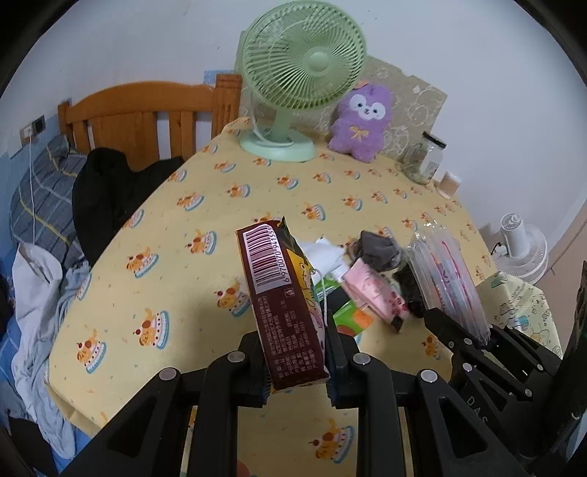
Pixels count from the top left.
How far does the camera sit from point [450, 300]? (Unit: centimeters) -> Depth: 14.1 cm.
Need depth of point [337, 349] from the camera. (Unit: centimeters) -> About 8.3 cm from the camera.
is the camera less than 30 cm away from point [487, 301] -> yes
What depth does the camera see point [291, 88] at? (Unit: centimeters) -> That's 27.4 cm.
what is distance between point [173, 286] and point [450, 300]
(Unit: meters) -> About 0.248 m apart.
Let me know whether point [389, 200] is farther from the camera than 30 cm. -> yes
